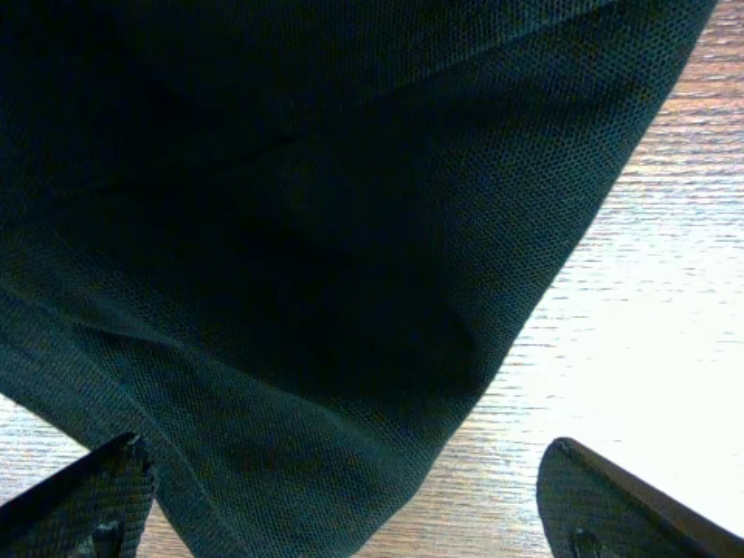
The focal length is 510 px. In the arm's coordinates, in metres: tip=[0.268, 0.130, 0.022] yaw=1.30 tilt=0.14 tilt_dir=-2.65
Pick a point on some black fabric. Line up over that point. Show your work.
Black fabric: pixel (236, 203)
Spot straight below the gripper: (350, 417)
Error right in the picture ≈ -0.026 m
Error up in the picture ≈ 0.044 m
Picture right, in the arm's axes = (cos(yaw), sin(yaw)) = (cos(1.30), sin(1.30)) = (0.267, 0.964)
Picture up, in the arm's axes = (-sin(yaw), cos(yaw)) = (-0.964, 0.267)
Move = error right × picture right + error up × picture up = -0.026 × (0.267, 0.964) + 0.044 × (-0.964, 0.267) = (-0.049, -0.013) m
New position = tip + move = (0.268, 0.130) + (-0.049, -0.013) = (0.219, 0.117) m
Distance to move = √((-0.049)² + (-0.013)²) = 0.051 m
Lined up before the move (within 0.02 m)? 0.051 ≥ 0.02, so no
